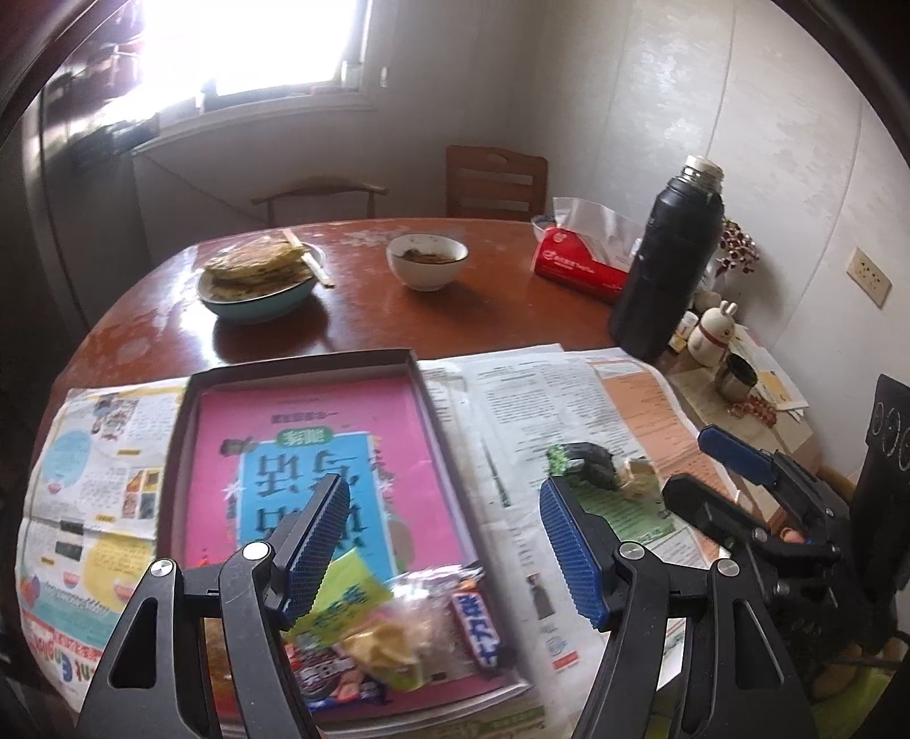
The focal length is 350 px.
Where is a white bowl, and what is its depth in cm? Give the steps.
Location: (425, 278)
Opposite edges: (388, 262), (466, 262)
Apparent size = 466 − 388 = 78 px
Actual size ≈ 10.7 cm
Distance = focal length × actual size ÷ apparent size = 350 × 10.7 ÷ 78 = 48.0 cm
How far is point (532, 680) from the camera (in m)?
0.17
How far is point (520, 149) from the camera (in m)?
1.22
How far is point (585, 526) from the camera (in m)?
0.09
